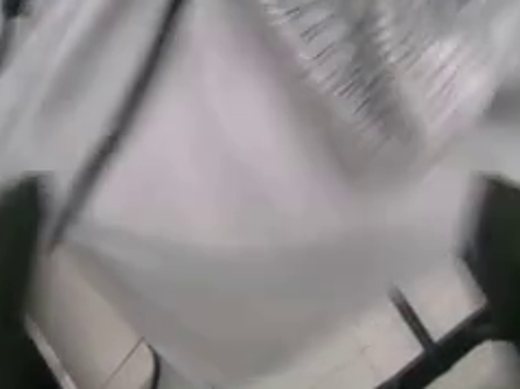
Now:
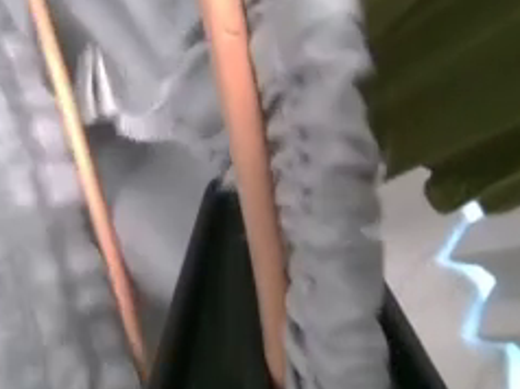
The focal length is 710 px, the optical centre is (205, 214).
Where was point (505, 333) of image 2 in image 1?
out of view
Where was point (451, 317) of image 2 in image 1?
out of view
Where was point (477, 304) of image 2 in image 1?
out of view
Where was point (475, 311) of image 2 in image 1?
out of view
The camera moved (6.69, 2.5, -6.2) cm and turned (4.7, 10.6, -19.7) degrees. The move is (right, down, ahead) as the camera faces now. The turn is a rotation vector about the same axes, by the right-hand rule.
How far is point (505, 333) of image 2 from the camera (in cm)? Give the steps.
In image 1: out of view, so can't triangulate
Depth by eye ≈ 141.5 cm
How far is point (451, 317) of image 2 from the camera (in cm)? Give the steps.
In image 1: out of view, so can't triangulate
Depth by eye ≈ 144.9 cm
